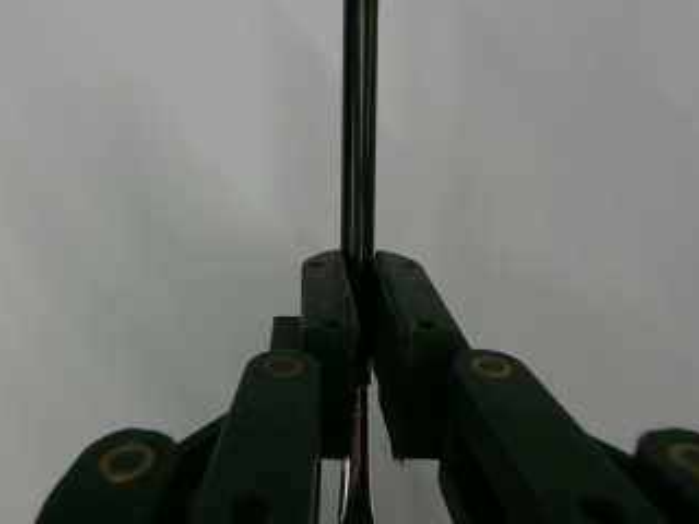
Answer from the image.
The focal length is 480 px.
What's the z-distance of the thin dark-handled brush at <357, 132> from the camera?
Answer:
3.3 in
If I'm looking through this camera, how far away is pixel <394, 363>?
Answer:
3.1 in
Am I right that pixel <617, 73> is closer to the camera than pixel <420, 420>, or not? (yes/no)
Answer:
No
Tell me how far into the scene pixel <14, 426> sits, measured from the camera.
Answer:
5.3 in
